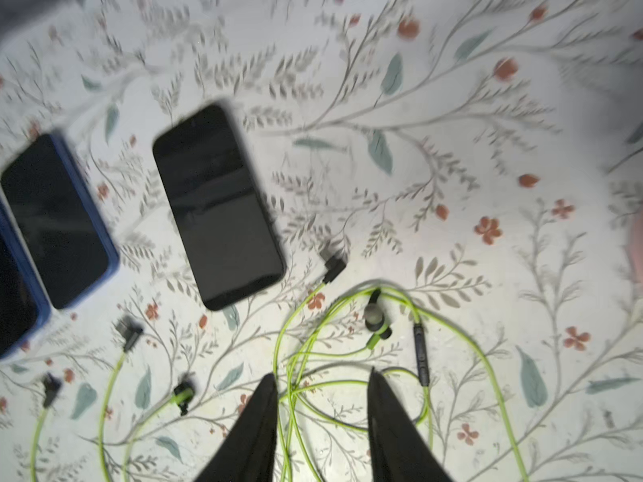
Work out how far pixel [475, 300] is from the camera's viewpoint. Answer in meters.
0.179 meters
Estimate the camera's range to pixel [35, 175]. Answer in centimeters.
25.4 centimeters
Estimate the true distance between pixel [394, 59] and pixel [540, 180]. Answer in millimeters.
130 millimeters
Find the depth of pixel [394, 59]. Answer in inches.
7.9 inches
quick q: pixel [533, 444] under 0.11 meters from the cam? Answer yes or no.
no
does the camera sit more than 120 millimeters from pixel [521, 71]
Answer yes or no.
yes
